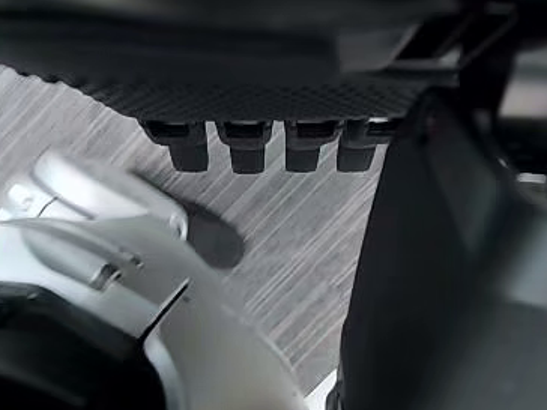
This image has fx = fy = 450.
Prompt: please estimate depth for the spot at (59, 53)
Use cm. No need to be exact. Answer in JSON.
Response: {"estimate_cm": 6}

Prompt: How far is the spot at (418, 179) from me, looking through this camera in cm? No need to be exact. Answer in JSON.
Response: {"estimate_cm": 5}

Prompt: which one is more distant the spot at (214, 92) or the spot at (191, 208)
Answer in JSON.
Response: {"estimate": "spot at (191, 208)"}

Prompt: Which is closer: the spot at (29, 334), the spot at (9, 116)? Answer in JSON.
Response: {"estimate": "spot at (29, 334)"}

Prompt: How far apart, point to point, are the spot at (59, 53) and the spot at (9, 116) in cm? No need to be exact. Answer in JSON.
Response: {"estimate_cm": 61}

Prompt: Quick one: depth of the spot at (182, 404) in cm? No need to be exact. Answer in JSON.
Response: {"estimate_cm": 8}

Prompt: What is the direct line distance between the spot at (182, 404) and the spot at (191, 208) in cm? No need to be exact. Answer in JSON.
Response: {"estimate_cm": 53}

